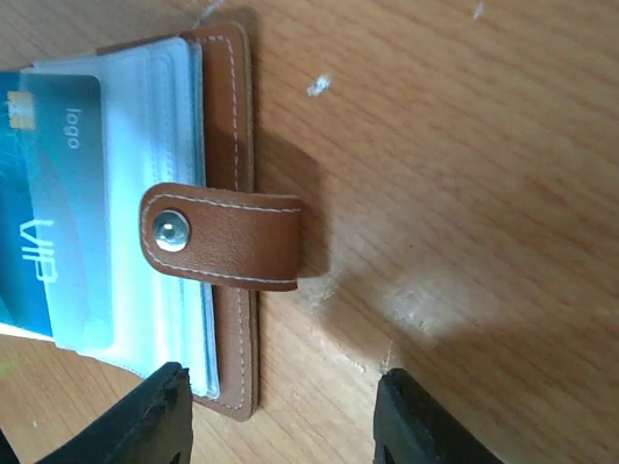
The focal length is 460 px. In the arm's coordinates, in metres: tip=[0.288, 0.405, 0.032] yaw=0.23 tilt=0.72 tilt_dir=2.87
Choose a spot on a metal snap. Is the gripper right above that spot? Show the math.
Metal snap: pixel (171, 228)
Going straight down, the gripper lands at: (335, 353)
Offset right in the picture ≈ -0.030 m
Offset up in the picture ≈ 0.031 m
Picture right, in the arm's axes = (cos(yaw), sin(yaw)) = (cos(0.23), sin(0.23)) = (0.974, 0.228)
Picture up, in the arm's axes = (-sin(yaw), cos(yaw)) = (-0.228, 0.974)
Move = offset right × picture right + offset up × picture up = -0.030 × (0.974, 0.228) + 0.031 × (-0.228, 0.974) = (-0.036, 0.023) m
New position = tip + move = (0.288, 0.405) + (-0.036, 0.023) = (0.252, 0.428) m
Distance to move = √((-0.036)² + 0.023²) = 0.043 m
Lined up (within 0.02 m)? 0.043 ≥ 0.02, so no
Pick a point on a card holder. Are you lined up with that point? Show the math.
Card holder: pixel (241, 249)
Going straight down, the gripper lands at: (335, 353)
Offset right in the picture ≈ -0.014 m
Offset up in the picture ≈ 0.027 m
Picture right, in the arm's axes = (cos(yaw), sin(yaw)) = (cos(0.23), sin(0.23)) = (0.974, 0.228)
Picture up, in the arm's axes = (-sin(yaw), cos(yaw)) = (-0.228, 0.974)
Move = offset right × picture right + offset up × picture up = -0.014 × (0.974, 0.228) + 0.027 × (-0.228, 0.974) = (-0.020, 0.023) m
New position = tip + move = (0.288, 0.405) + (-0.020, 0.023) = (0.268, 0.428) m
Distance to move = √((-0.020)² + 0.023²) = 0.030 m
Lined up (within 0.02 m)? 0.030 ≥ 0.02, so no
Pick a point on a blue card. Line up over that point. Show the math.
Blue card: pixel (23, 131)
Going straight down, the gripper lands at: (335, 353)
Offset right in the picture ≈ -0.090 m
Offset up in the picture ≈ 0.056 m
Picture right, in the arm's axes = (cos(yaw), sin(yaw)) = (cos(0.23), sin(0.23)) = (0.974, 0.228)
Picture up, in the arm's axes = (-sin(yaw), cos(yaw)) = (-0.228, 0.974)
Move = offset right × picture right + offset up × picture up = -0.090 × (0.974, 0.228) + 0.056 × (-0.228, 0.974) = (-0.100, 0.034) m
New position = tip + move = (0.288, 0.405) + (-0.100, 0.034) = (0.188, 0.439) m
Distance to move = √((-0.100)² + 0.034²) = 0.106 m
Lined up already (within 0.02 m)? 0.106 ≥ 0.02, so no
